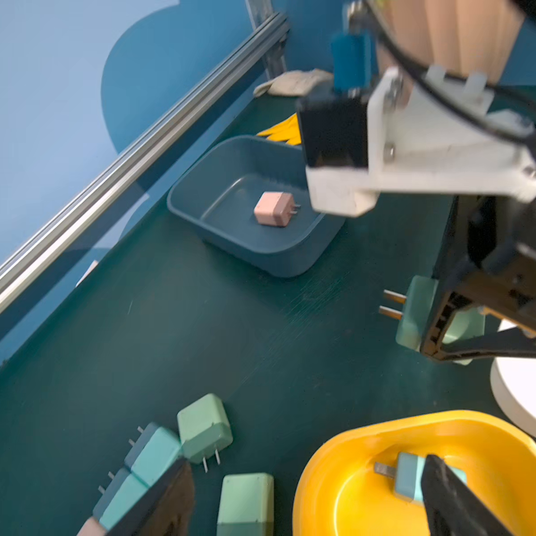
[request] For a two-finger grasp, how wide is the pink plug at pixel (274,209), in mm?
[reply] Roughly 56 mm
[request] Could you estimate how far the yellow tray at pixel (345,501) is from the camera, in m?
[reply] Roughly 0.234 m
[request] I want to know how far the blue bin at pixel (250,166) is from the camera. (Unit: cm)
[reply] Roughly 47.3 cm
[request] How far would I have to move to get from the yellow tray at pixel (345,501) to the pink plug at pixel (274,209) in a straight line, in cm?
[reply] Roughly 30.4 cm
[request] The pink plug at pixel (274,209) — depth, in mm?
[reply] Roughly 391 mm
